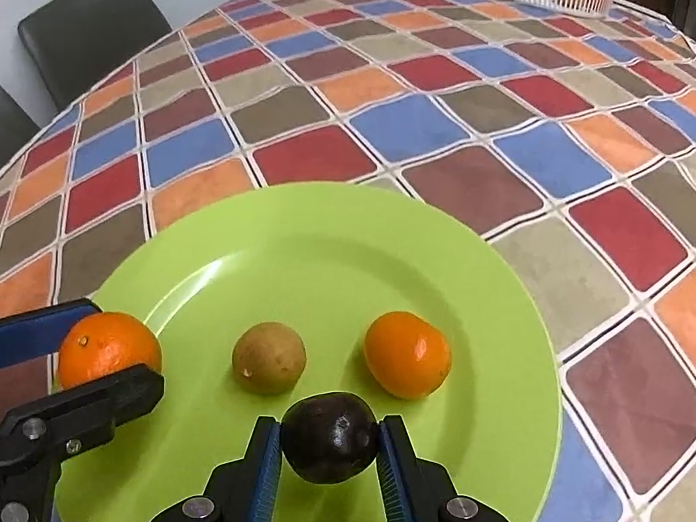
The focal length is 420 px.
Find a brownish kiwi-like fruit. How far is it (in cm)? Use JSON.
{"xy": [269, 358], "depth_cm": 15.7}
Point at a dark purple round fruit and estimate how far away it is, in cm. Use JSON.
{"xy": [330, 437], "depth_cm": 11.1}
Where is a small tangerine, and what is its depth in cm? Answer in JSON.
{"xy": [406, 354], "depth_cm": 14.9}
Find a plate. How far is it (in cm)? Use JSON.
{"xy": [323, 240], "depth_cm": 20.7}
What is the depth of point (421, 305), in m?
0.183
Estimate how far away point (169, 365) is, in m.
0.186
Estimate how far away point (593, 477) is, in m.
0.139
